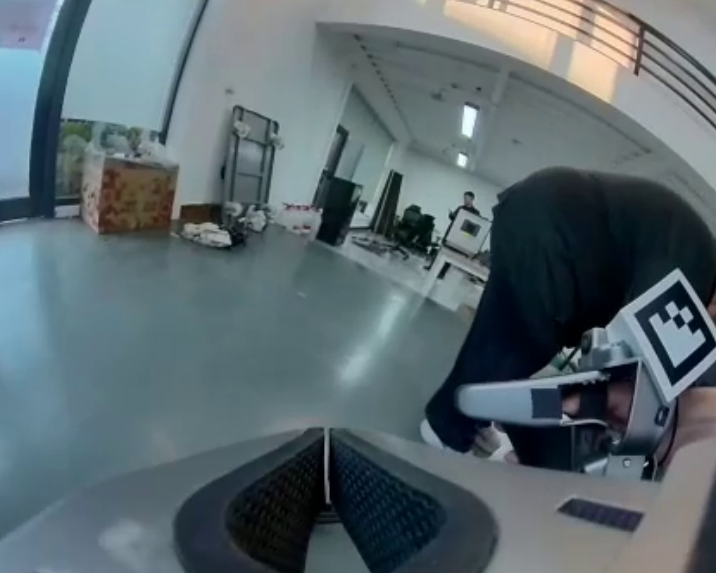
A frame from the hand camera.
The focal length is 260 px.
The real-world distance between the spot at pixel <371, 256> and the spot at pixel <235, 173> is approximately 2.56 m.
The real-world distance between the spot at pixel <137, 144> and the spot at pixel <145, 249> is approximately 1.05 m.
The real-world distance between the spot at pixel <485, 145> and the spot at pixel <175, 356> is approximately 5.76 m.
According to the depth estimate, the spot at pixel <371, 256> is 4.25 m from the camera.
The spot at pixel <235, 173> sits 2.14 m from the camera.
